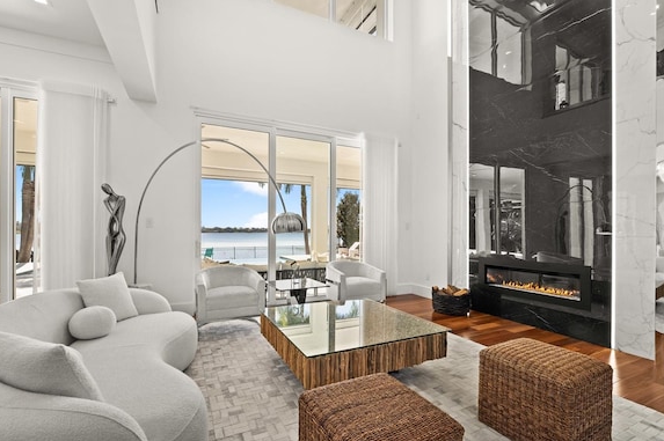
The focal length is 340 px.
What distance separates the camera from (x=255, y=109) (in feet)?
15.8

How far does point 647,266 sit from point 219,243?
474 centimetres

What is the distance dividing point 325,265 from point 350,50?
355cm

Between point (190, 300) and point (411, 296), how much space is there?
135 inches

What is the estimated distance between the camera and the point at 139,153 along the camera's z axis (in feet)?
13.5

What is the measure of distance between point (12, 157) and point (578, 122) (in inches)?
240

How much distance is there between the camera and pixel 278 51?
16.5 feet

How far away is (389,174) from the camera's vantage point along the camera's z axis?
5.72 meters

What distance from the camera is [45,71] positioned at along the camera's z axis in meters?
3.66

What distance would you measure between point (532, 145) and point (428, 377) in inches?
125

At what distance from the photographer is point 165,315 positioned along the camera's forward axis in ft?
9.05

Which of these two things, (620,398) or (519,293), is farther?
(519,293)

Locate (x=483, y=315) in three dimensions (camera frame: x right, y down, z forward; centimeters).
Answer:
(200, 126, 452)

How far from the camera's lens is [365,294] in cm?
449

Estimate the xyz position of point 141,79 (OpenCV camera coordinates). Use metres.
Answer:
(-2.00, -1.49, 3.54)

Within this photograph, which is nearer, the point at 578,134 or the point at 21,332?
the point at 21,332

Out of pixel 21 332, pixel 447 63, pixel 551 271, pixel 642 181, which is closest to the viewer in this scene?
pixel 21 332

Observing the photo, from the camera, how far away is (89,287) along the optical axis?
253cm

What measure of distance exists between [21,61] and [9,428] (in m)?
4.23

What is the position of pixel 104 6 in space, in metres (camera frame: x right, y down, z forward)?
(-1.56, -1.47, 2.31)

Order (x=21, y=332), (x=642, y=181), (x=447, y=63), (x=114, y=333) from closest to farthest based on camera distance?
1. (x=21, y=332)
2. (x=114, y=333)
3. (x=642, y=181)
4. (x=447, y=63)

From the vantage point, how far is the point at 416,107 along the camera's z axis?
19.8 feet

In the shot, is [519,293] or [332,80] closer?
[519,293]
